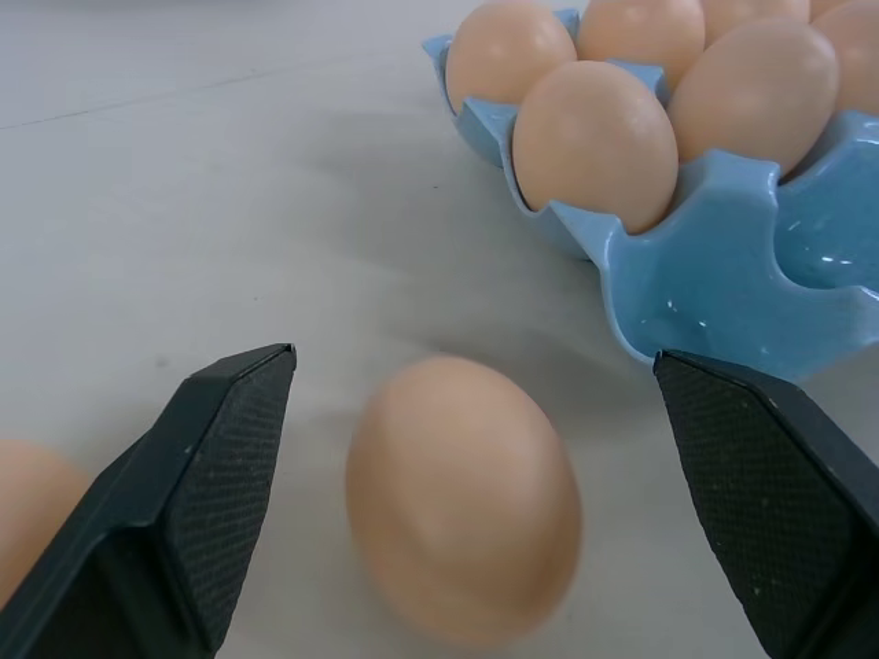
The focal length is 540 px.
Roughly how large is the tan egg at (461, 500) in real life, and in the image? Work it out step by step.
Actual span ≈ 4.6 cm
Opposite edges: (402, 370), (523, 634)
Span in the image = √((523 − 402)² + (634 − 370)²) = 290 px
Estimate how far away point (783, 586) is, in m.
0.066
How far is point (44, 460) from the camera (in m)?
0.087
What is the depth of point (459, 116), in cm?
15.5
